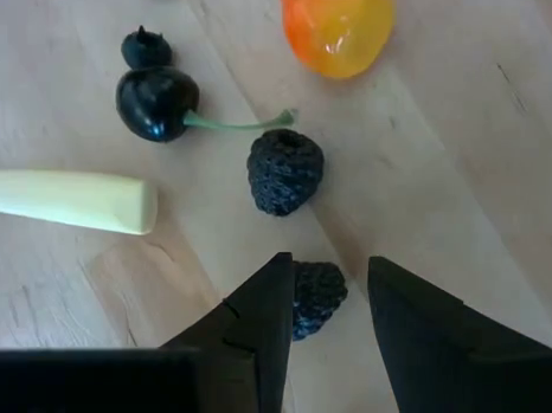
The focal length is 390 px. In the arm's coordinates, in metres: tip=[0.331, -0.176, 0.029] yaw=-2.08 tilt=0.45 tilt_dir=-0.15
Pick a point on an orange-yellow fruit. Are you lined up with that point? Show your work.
Orange-yellow fruit: at (337, 28)
Going straight down, the gripper lands at: (333, 267)
Error right in the image ~ 0.004 m
Error up in the image ~ 0.064 m
Image right, in the arm's axes = (cos(yaw), sin(yaw)) = (cos(-2.08), sin(-2.08)) = (-0.487, -0.873)
Image up, in the arm's axes = (-sin(yaw), cos(yaw)) = (0.873, -0.487)
Move = error right * image right + error up * image up = 0.004 * (-0.487, -0.873) + 0.064 * (0.873, -0.487) = (0.054, -0.035) m
New position = tip + move = (0.331, -0.176) + (0.054, -0.035) = (0.385, -0.211) m
Length of the move = sqrt(0.054**2 + (-0.035)**2) = 0.064 m
Lined up (within 0.02 m)? 0.064 >= 0.02, so no
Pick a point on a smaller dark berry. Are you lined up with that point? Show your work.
Smaller dark berry: at (146, 47)
Going straight down, the gripper lands at: (333, 267)
Error right in the image ~ -0.060 m
Error up in the image ~ 0.072 m
Image right, in the arm's axes = (cos(yaw), sin(yaw)) = (cos(-2.08), sin(-2.08)) = (-0.487, -0.873)
Image up, in the arm's axes = (-sin(yaw), cos(yaw)) = (0.873, -0.487)
Move = error right * image right + error up * image up = -0.060 * (-0.487, -0.873) + 0.072 * (0.873, -0.487) = (0.092, 0.017) m
New position = tip + move = (0.331, -0.176) + (0.092, 0.017) = (0.423, -0.159) m
Length of the move = sqrt(0.092**2 + 0.017**2) = 0.094 m
Lined up (within 0.02 m)? 0.094 >= 0.02, so no
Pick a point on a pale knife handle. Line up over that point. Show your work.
Pale knife handle: at (32, 199)
Going straight down, the gripper lands at: (333, 267)
Error right in the image ~ -0.105 m
Error up in the image ~ 0.024 m
Image right, in the arm's axes = (cos(yaw), sin(yaw)) = (cos(-2.08), sin(-2.08)) = (-0.487, -0.873)
Image up, in the arm's axes = (-sin(yaw), cos(yaw)) = (0.873, -0.487)
Move = error right * image right + error up * image up = -0.105 * (-0.487, -0.873) + 0.024 * (0.873, -0.487) = (0.072, 0.080) m
New position = tip + move = (0.331, -0.176) + (0.072, 0.080) = (0.403, -0.096) m
Length of the move = sqrt(0.072**2 + 0.080**2) = 0.108 m
Lined up before the move (within 0.02 m)? 0.108 >= 0.02, so no
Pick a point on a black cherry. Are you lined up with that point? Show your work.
Black cherry: at (155, 102)
Going straight down, the gripper lands at: (333, 267)
Error right in the image ~ -0.052 m
Error up in the image ~ 0.051 m
Image right, in the arm's axes = (cos(yaw), sin(yaw)) = (cos(-2.08), sin(-2.08)) = (-0.487, -0.873)
Image up, in the arm's axes = (-sin(yaw), cos(yaw)) = (0.873, -0.487)
Move = error right * image right + error up * image up = -0.052 * (-0.487, -0.873) + 0.051 * (0.873, -0.487) = (0.070, 0.021) m
New position = tip + move = (0.331, -0.176) + (0.070, 0.021) = (0.401, -0.155) m
Length of the move = sqrt(0.070**2 + 0.021**2) = 0.073 m
Lined up (within 0.02 m)? 0.073 >= 0.02, so no
